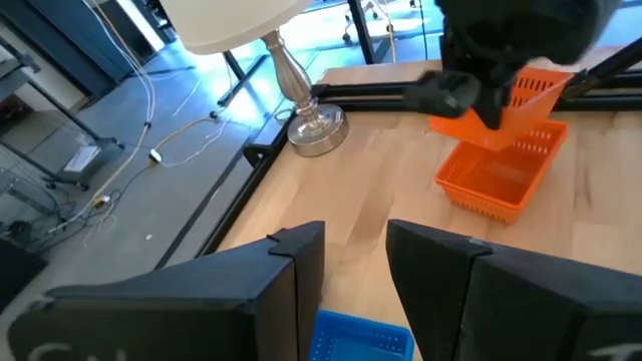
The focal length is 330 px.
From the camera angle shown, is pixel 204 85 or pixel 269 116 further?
pixel 204 85

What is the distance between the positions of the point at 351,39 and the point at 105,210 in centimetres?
244.9

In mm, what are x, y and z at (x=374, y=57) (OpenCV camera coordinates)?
(375, -925, 2383)

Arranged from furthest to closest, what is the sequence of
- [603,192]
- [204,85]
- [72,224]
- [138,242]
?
[204,85] → [72,224] → [138,242] → [603,192]

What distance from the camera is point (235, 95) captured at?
3.110m

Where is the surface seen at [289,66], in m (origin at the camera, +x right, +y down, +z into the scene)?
(-0.068, -0.232, 0.645)

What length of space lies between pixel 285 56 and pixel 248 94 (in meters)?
2.547

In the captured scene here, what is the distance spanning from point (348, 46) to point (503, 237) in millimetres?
2601

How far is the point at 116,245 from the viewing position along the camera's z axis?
215.6cm

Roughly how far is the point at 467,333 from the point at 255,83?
331.8 centimetres

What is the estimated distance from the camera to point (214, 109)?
3017mm

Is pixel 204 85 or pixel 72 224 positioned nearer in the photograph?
pixel 72 224

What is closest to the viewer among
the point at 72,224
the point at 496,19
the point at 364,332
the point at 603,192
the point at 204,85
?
the point at 496,19

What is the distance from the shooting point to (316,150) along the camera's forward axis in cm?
70.0

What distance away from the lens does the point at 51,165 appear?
10.328ft

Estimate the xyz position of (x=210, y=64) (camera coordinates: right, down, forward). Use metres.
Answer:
(-1.379, -1.440, 3.921)

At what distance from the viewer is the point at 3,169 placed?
2368mm

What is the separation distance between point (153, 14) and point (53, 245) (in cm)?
303.0

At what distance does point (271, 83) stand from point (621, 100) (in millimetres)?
2833

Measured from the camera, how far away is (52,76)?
12.567 feet

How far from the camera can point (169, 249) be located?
6.390ft

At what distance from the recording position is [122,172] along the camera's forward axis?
9.258 ft

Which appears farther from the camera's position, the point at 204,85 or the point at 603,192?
the point at 204,85
